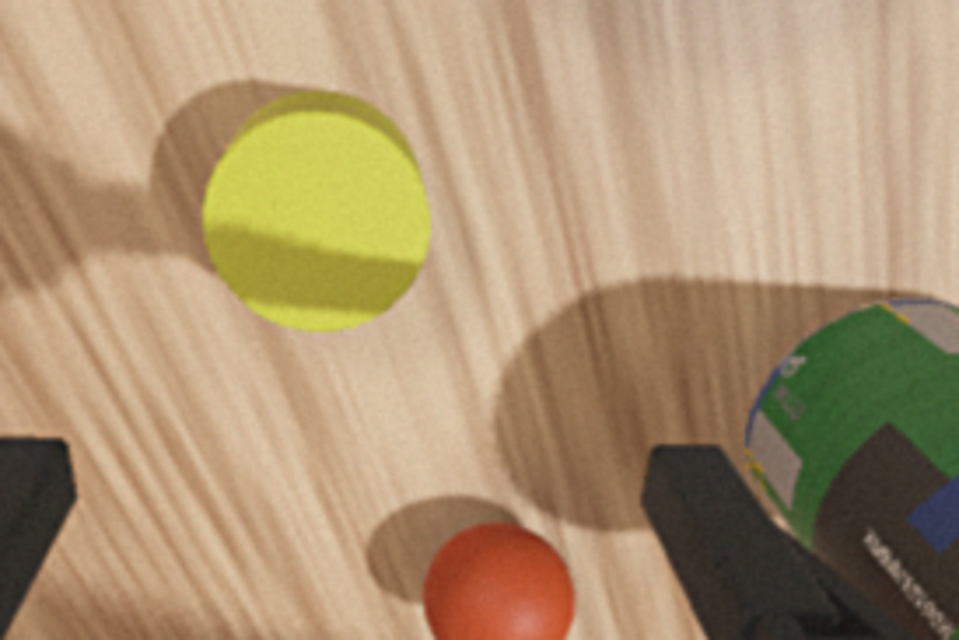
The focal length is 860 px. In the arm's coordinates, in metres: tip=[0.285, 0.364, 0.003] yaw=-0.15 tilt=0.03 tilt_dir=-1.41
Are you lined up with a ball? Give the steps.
Ball: at (498, 599)
Spot straight below the gripper: (362, 297)
Gap right in the picture ≈ 0.033 m
Gap up in the picture ≈ -0.073 m
Picture right, in the arm's axes = (cos(yaw), sin(yaw)) = (cos(-0.15), sin(-0.15)) = (0.989, -0.149)
Picture up, in the arm's axes = (-sin(yaw), cos(yaw)) = (0.149, 0.989)
Move = gap right * picture right + gap up * picture up = 0.033 * (0.989, -0.149) + (-0.073) * (0.149, 0.989) = (0.022, -0.077) m
Goal = tip + move = (0.285, 0.364) + (0.022, -0.077) = (0.307, 0.287) m
Distance to move = sqrt(0.022^2 + (-0.077)^2) = 0.080 m
Lined up (within 0.02 m)? 0.080 >= 0.02, so no
